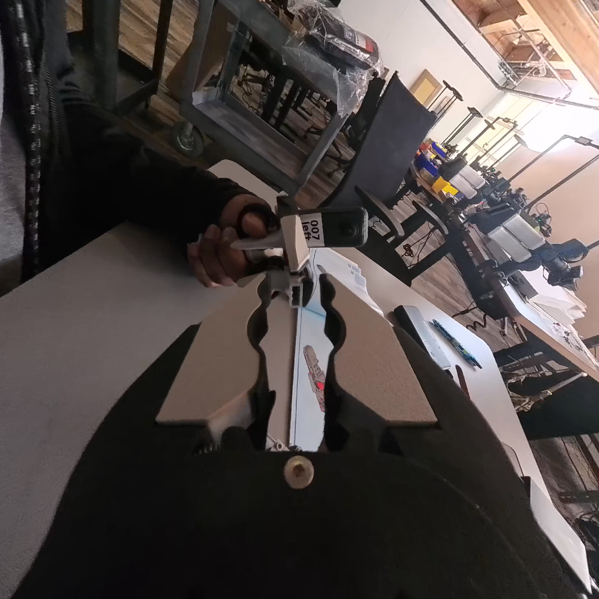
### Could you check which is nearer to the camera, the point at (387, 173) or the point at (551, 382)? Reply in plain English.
Looks like the point at (387, 173).

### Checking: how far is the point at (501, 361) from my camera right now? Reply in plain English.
I'd say 127.1 centimeters.

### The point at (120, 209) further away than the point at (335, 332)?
Yep.

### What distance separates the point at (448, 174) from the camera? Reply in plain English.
Close to 142.0 centimeters.

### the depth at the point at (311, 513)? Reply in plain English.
The depth is 4.5 centimeters.

